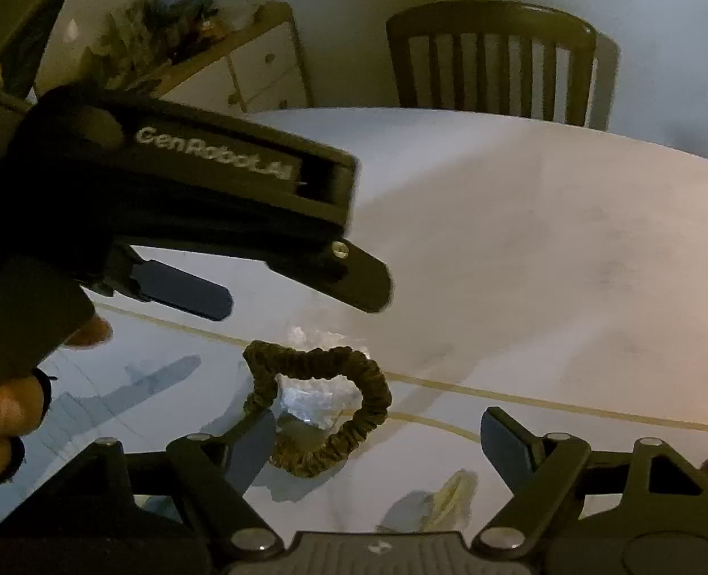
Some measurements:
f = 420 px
The distance between the camera and the spot at pixel x=281, y=118 comes out to 17.3 inches.
Between the spot at pixel x=135, y=314 and the spot at pixel x=516, y=134, the one that comes first in depth is the spot at pixel x=135, y=314.
Along the camera's viewing axis, the spot at pixel x=357, y=524 is 6.1 inches out.
The distance separating the spot at pixel x=706, y=93 and the spot at pixel x=516, y=134 is roughly 33.3 inches.
The spot at pixel x=281, y=449 is at a depth of 6.9 inches.
In this image, the depth of the spot at pixel x=436, y=136 is roughly 13.8 inches.
